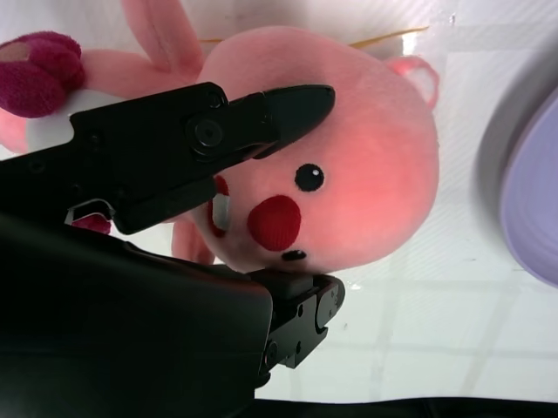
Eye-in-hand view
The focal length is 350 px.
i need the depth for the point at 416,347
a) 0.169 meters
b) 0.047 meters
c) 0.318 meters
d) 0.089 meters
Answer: c
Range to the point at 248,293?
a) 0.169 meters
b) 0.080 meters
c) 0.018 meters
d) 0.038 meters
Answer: b
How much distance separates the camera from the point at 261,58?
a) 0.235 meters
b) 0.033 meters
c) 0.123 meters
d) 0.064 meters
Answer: c
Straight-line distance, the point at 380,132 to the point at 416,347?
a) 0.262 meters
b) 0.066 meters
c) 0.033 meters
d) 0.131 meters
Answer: a
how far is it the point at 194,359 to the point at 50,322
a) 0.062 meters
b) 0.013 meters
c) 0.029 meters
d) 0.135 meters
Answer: c
